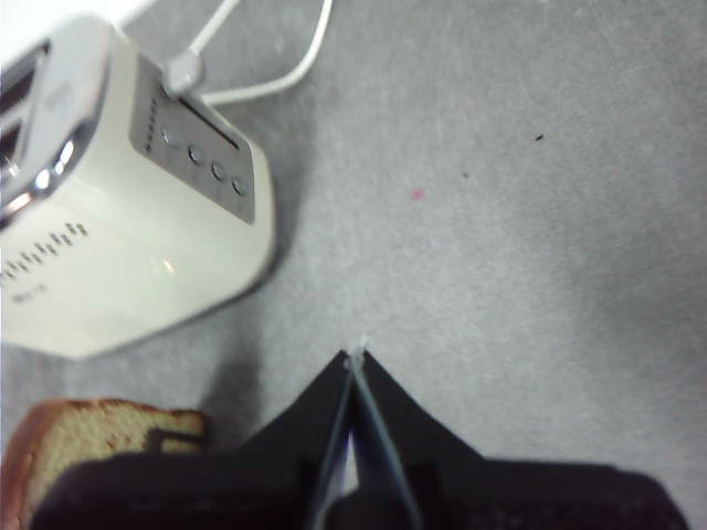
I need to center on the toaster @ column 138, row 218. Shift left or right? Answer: Left
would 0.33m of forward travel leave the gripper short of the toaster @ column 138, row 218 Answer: No
